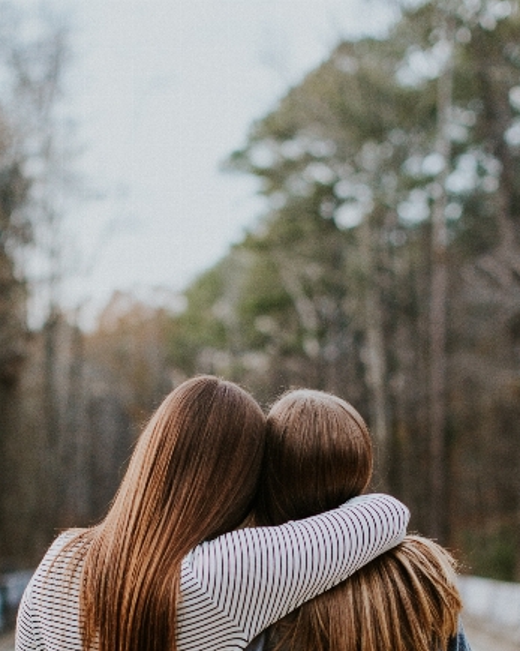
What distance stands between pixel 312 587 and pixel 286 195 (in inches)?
1355

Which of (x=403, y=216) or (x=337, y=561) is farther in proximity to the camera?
(x=403, y=216)

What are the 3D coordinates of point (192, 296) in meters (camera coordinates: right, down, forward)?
(-3.22, -1.39, 55.12)

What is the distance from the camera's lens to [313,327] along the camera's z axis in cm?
4263

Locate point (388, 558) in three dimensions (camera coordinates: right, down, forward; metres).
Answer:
(0.25, 0.46, 2.27)

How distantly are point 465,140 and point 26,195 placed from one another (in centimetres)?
1265

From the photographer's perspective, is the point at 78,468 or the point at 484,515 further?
the point at 78,468

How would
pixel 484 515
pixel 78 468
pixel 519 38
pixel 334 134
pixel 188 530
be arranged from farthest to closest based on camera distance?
pixel 78 468, pixel 484 515, pixel 334 134, pixel 519 38, pixel 188 530

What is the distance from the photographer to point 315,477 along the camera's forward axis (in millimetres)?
2306

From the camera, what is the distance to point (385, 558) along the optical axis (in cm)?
227

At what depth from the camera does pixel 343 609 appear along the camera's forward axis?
215 cm

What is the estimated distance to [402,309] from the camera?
38361mm

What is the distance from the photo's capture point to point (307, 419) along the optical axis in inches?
89.7

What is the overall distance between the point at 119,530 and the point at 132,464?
0.14 metres

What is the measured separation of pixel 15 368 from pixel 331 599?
2593 centimetres

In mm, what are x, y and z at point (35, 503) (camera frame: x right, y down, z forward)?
(-6518, 5147, 33259)

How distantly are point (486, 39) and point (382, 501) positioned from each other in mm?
25475

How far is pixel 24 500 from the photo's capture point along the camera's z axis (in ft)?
118

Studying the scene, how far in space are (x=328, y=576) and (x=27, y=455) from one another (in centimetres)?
4113

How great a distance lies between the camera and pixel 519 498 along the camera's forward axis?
3568cm

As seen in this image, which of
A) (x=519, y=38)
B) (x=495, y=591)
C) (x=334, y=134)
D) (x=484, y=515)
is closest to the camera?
(x=495, y=591)

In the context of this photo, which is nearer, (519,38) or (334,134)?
(519,38)

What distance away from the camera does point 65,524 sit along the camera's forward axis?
133 ft
